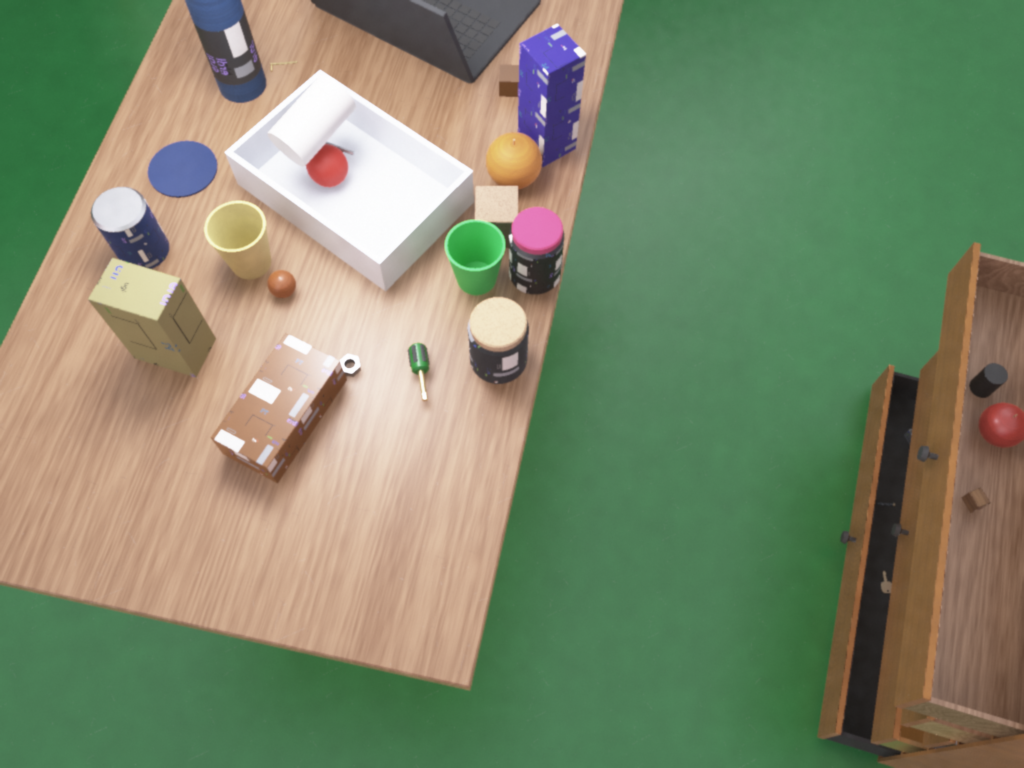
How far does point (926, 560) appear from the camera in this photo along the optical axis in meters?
1.486

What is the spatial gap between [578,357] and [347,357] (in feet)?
3.342

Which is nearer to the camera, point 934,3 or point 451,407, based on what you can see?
point 451,407

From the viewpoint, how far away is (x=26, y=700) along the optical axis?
1.909 meters

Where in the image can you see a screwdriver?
(419, 364)

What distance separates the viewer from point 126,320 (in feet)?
3.894

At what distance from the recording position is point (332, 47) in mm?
1555

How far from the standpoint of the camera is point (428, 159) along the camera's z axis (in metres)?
1.406

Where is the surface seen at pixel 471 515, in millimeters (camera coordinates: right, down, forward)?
(-52, 170, 1223)

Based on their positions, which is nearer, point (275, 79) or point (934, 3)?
point (275, 79)

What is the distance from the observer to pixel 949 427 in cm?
154.7

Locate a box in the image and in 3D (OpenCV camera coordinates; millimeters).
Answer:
(550,91), at (53, -404, 1308)

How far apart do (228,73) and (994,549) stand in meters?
1.440

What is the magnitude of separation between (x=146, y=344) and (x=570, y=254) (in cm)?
131.3

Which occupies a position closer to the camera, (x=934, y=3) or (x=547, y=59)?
(x=547, y=59)

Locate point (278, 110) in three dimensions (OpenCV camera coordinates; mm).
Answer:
(-346, -406, 1403)

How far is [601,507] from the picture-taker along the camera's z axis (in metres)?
2.090

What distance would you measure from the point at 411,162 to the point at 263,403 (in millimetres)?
462

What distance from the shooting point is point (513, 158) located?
1373 millimetres
